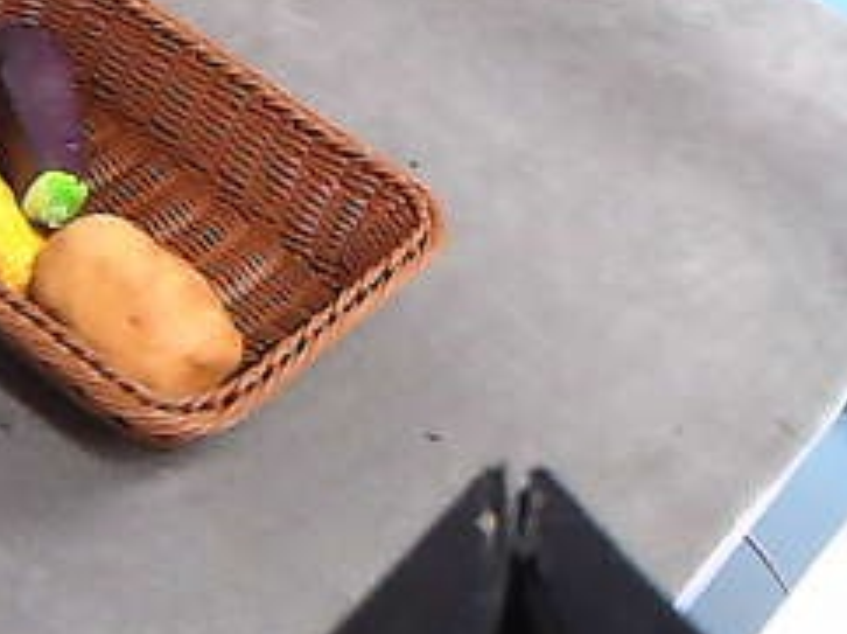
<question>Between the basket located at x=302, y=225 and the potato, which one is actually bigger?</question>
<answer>The basket.</answer>
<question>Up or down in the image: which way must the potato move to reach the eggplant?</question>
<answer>Up.</answer>
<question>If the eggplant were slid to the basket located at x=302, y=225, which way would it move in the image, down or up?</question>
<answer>Down.</answer>
